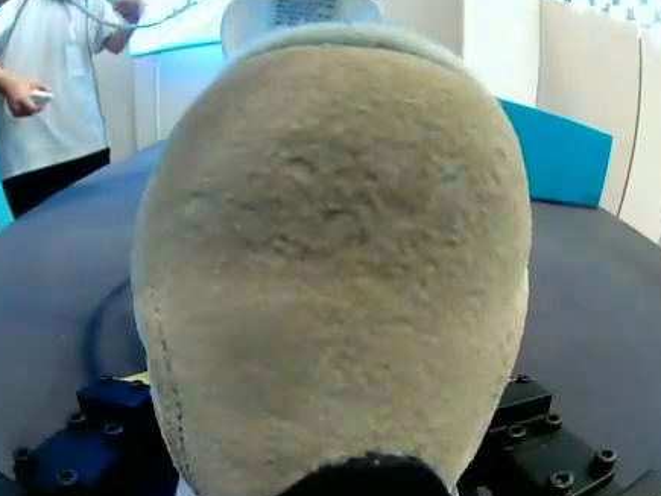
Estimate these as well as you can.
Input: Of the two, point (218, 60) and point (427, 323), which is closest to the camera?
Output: point (427, 323)
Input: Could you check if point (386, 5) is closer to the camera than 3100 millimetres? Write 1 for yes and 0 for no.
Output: 1
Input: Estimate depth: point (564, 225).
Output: about 340 millimetres
